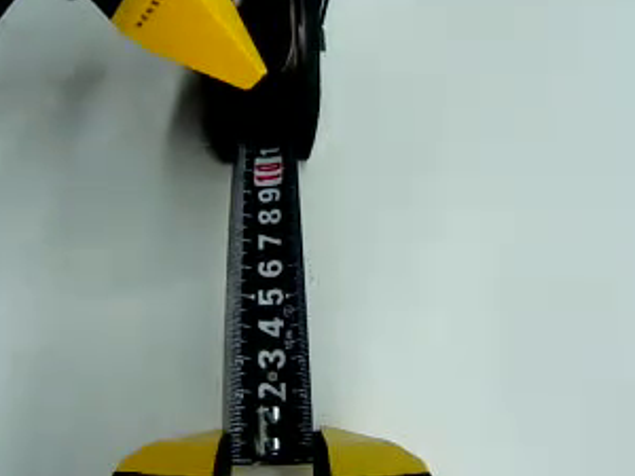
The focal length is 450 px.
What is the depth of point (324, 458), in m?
0.093
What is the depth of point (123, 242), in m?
0.169
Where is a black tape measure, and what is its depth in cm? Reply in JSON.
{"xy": [269, 405], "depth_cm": 11.4}
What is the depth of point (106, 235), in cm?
17.1
